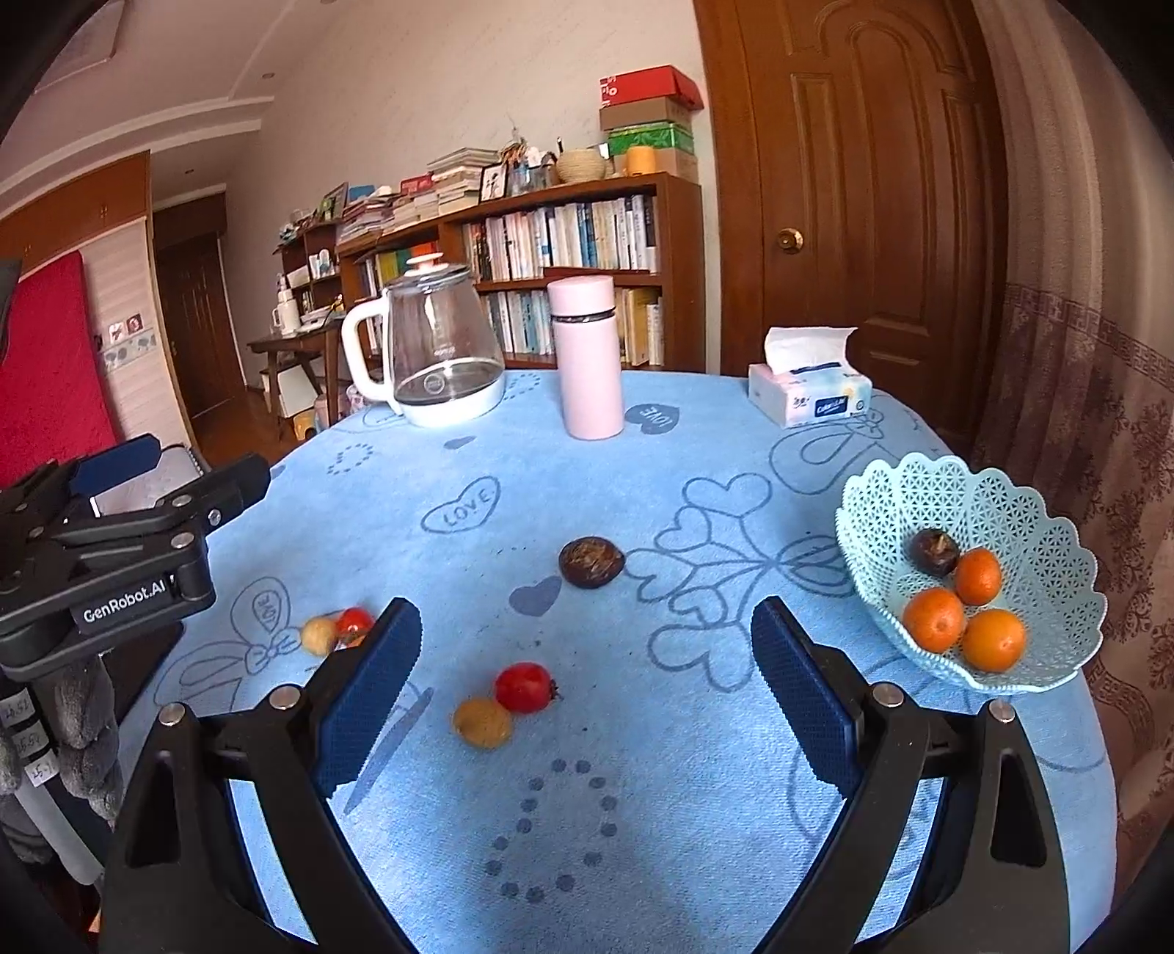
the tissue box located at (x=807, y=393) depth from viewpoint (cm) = 43.1
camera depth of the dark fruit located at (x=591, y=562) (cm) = 28.0
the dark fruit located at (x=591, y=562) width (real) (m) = 0.038
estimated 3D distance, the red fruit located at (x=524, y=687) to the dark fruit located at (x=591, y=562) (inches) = 3.9
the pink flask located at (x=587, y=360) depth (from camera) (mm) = 424
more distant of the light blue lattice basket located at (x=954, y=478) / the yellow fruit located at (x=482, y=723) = light blue lattice basket
